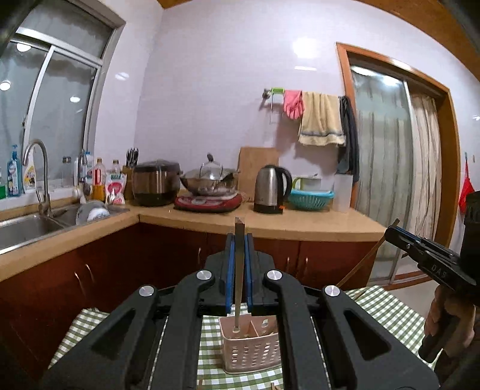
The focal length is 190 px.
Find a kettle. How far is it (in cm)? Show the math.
Position in the image: (271, 189)
Edges: (254, 186), (290, 194)
Size in the image = sqrt((290 - 254)^2 + (194 - 186)^2) = 37 px
Real size ≈ 17.6 cm
Depth = focal length * real size / size in the image = 190 * 17.6 / 37 = 90.4 cm
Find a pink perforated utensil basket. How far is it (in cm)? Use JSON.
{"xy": [252, 351], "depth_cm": 23.3}
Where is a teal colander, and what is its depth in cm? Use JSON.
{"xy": [310, 198], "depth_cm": 89.3}
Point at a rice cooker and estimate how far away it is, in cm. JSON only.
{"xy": [156, 183], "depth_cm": 89.0}
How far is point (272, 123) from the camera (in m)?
1.159
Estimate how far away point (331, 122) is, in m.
0.986
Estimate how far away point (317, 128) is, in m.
1.030
